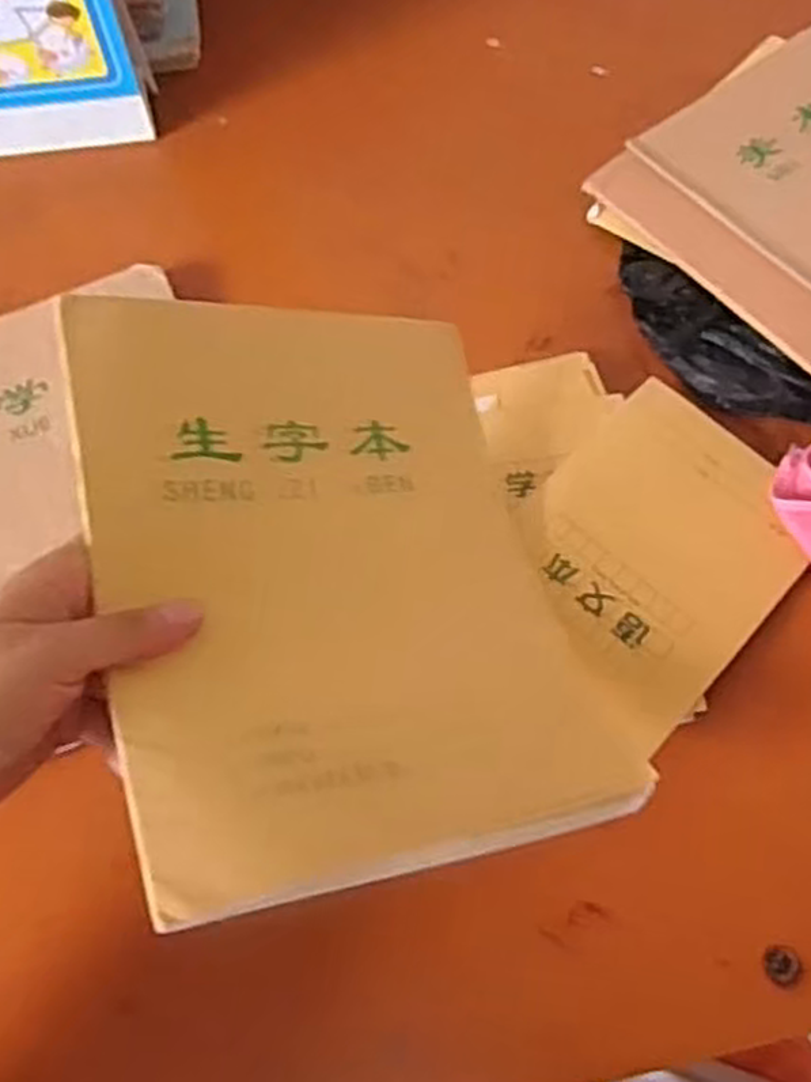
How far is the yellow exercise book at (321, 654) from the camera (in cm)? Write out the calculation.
Opposite edges: (181, 301), (330, 892)
Actual size ≈ 24.7 cm
Size in the image = √((330 − 181)² + (892 − 301)²) = 609 px
Focal length ≈ 1010 px
Depth = focal length × actual size / size in the image = 1010 × 24.7 / 609 = 41.0 cm
